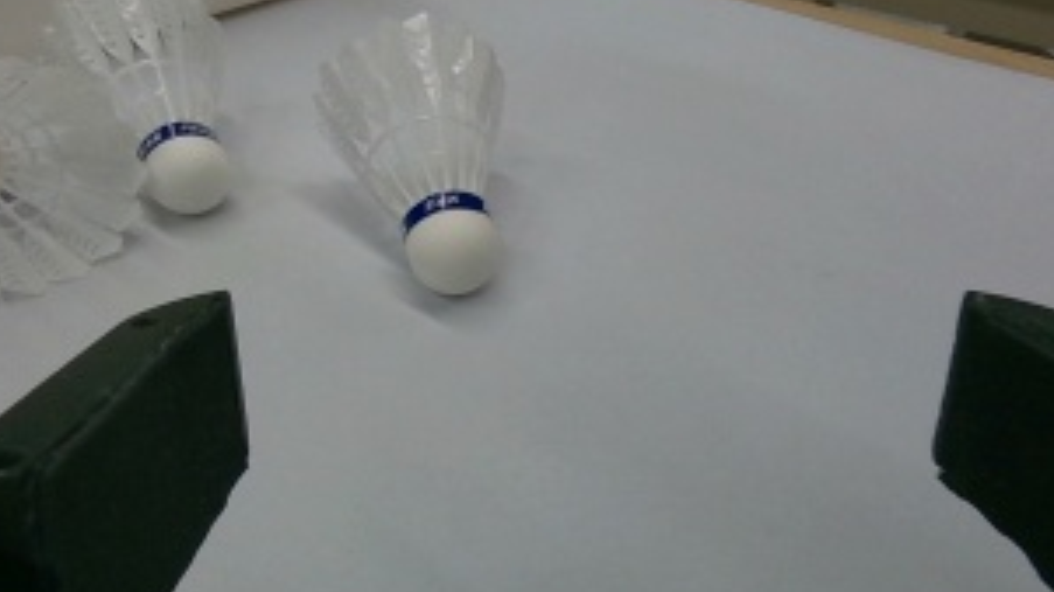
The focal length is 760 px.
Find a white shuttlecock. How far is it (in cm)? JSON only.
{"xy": [411, 82], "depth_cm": 22.4}
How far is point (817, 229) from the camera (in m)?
0.251
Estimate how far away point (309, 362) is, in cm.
19.6
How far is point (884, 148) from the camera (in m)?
0.297
